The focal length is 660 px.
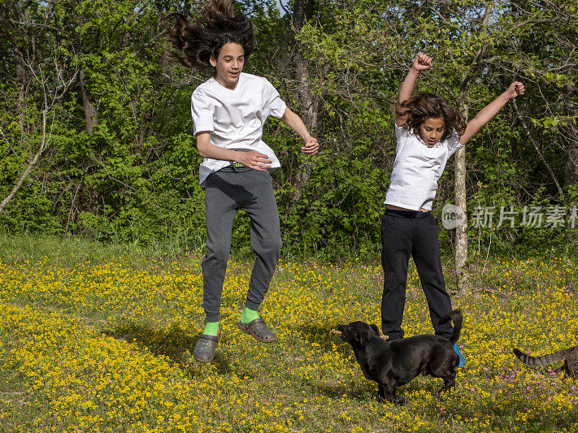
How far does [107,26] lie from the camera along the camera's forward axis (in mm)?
14203

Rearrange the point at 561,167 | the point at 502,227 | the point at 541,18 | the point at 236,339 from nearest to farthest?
the point at 236,339, the point at 541,18, the point at 502,227, the point at 561,167

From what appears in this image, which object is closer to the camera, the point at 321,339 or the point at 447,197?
the point at 321,339

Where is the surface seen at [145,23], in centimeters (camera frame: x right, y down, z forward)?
(-327, -440, 1515)

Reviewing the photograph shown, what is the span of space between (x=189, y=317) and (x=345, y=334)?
10.6 ft

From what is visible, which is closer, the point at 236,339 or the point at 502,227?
the point at 236,339

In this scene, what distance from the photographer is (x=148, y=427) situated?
5150 millimetres

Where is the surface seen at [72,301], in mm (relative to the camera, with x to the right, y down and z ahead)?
(-2928, 1156, 8988)

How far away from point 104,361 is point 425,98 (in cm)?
388

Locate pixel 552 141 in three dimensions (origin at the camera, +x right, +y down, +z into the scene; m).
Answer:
(5.37, -1.52, 13.41)

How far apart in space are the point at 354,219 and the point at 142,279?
4072 millimetres

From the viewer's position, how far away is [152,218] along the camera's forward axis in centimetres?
1359

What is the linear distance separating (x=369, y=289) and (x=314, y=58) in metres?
3.94

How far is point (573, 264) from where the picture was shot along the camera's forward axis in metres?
10.8

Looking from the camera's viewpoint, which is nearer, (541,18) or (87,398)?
(87,398)

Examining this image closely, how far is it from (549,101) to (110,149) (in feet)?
30.6

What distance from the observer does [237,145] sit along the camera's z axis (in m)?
5.40

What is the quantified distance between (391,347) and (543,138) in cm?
953

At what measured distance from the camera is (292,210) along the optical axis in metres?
12.8

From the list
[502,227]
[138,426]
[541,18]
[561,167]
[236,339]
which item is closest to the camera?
[138,426]

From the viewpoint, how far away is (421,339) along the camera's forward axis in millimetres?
5573

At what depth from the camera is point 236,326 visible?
782 cm

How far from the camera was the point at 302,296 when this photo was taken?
9053 millimetres
